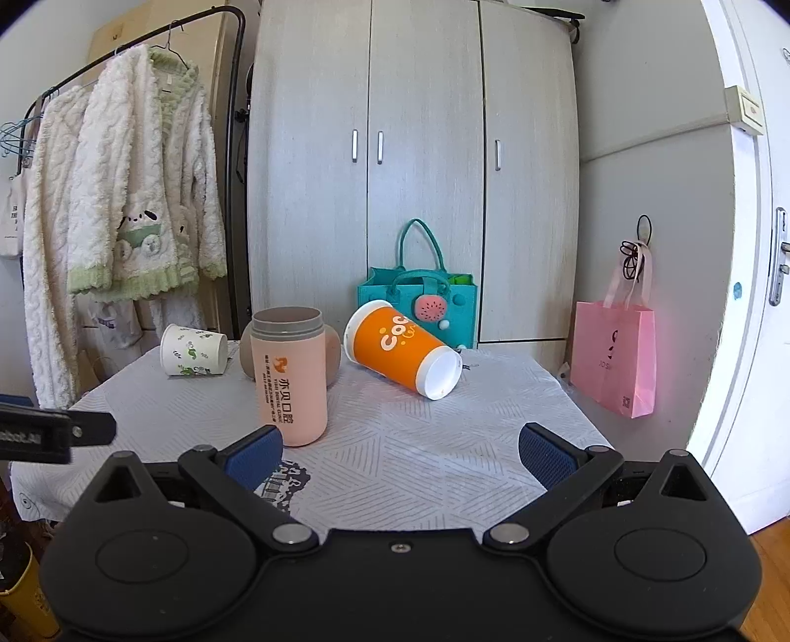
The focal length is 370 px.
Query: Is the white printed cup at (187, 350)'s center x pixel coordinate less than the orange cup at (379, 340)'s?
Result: yes
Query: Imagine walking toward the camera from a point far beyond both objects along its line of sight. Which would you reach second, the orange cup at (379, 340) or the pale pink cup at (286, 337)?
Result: the pale pink cup
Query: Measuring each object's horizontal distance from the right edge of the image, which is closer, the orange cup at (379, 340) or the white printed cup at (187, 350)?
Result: the orange cup
